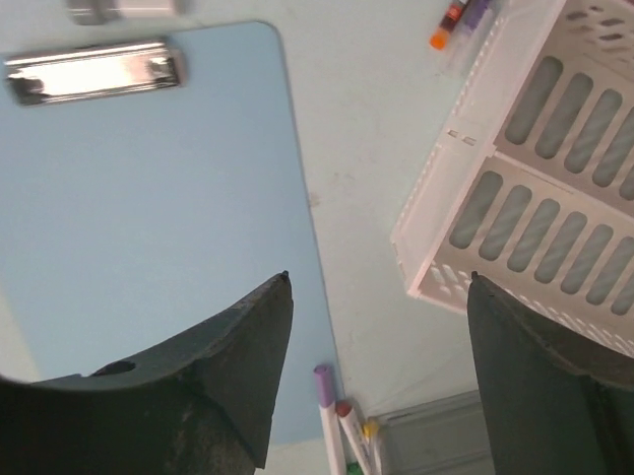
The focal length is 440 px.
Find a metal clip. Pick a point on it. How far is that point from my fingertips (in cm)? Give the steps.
Where the fingertips would meet: at (378, 281), depth: about 14.9 cm
Metal clip: at (97, 71), depth: about 25.5 cm
Forward = object depth - fingertip depth = 25.5 - 14.9 = 10.6 cm
Right of the fingertips: about -16.7 cm
Down from the fingertips: about -11.1 cm
Distance = sqrt(forward^2 + right^2 + down^2) = sqrt(10.6^2 + (-16.7)^2 + (-11.1)^2) = 22.7 cm
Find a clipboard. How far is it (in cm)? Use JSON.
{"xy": [133, 195], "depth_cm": 28.5}
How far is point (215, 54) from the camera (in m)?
0.262
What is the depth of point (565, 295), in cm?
33.2
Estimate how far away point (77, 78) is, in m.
0.256
